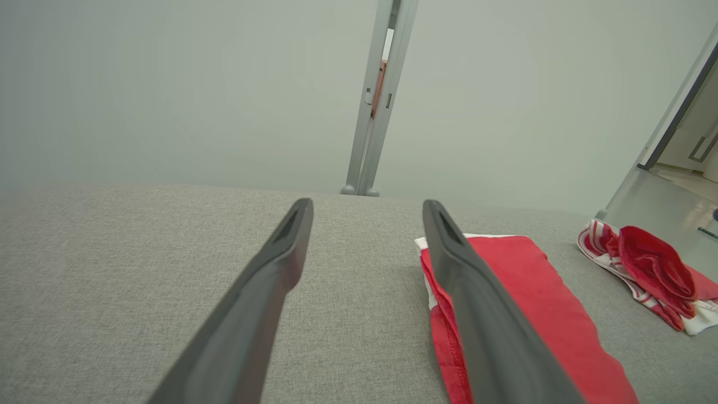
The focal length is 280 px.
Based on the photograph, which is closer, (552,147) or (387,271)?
(387,271)

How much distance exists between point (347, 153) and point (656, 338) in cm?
63.5

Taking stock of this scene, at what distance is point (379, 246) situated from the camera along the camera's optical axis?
0.332 metres

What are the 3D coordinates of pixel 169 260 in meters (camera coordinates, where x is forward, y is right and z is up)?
(0.257, -0.180, -0.065)

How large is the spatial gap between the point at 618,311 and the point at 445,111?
0.548 metres

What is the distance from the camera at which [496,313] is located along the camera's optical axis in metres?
0.064

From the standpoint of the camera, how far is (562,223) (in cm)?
51.6

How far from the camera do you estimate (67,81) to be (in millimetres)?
535

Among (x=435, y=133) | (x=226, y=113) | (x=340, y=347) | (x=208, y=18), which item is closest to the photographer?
(x=340, y=347)

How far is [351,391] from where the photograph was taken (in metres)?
0.187

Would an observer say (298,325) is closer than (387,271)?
Yes

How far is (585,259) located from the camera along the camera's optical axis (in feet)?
1.312

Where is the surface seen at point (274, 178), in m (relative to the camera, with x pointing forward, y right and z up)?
(0.726, -0.223, 0.038)

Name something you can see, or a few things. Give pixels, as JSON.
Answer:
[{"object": "folded red garment", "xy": [522, 303]}]

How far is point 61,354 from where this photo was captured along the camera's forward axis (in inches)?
6.70

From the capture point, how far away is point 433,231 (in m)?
0.092

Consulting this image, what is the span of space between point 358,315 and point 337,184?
0.547 metres

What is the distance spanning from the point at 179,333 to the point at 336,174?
1.908 feet
